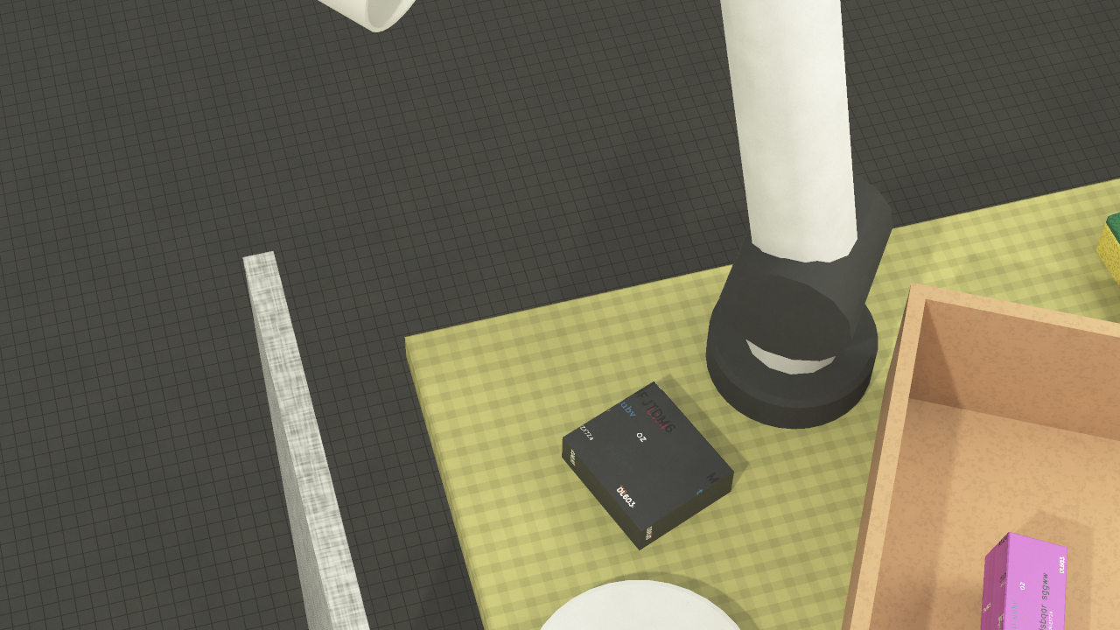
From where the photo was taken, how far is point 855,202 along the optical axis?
140.2 cm

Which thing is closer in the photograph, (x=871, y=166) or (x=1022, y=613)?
(x=1022, y=613)

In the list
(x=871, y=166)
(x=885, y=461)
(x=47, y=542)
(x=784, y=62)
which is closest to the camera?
(x=784, y=62)

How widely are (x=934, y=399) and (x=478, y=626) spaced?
2.954 feet

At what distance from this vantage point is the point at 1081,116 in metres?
2.68

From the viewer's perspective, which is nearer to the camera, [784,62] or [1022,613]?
[784,62]

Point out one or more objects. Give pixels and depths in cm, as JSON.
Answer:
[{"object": "box", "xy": [647, 465], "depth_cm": 144.0}]

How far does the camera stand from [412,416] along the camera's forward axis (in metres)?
2.43

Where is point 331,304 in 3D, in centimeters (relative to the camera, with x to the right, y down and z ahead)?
(-26.0, -1.1, 250.9)

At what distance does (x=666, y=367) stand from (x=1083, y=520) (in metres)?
0.30

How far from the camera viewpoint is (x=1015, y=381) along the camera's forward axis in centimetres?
145.6

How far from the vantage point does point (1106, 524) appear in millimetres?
1449

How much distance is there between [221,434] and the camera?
94.91 inches

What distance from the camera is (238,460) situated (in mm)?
2393

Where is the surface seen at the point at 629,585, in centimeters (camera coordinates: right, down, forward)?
(4.4, 17.1, 139.6)

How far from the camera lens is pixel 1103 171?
8.643 ft

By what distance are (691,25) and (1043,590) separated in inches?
59.06

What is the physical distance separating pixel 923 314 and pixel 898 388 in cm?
7.3
